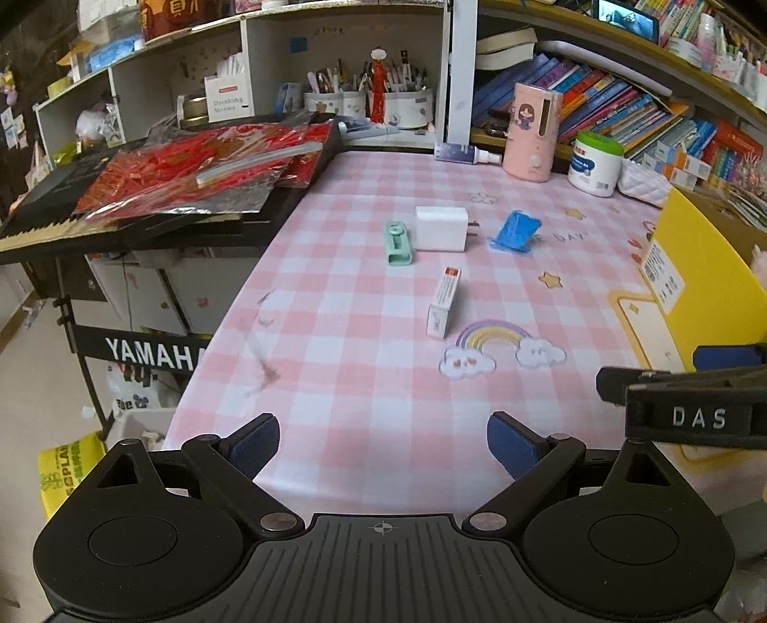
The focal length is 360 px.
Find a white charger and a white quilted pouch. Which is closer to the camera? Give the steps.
White charger: at (440, 228), depth: about 34.6 cm
White quilted pouch: at (637, 182), depth: about 50.7 cm
Compare the depths: 34.6 < 50.7
Answer: white charger
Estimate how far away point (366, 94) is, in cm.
69.8
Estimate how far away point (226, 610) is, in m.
0.036
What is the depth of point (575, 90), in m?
0.534
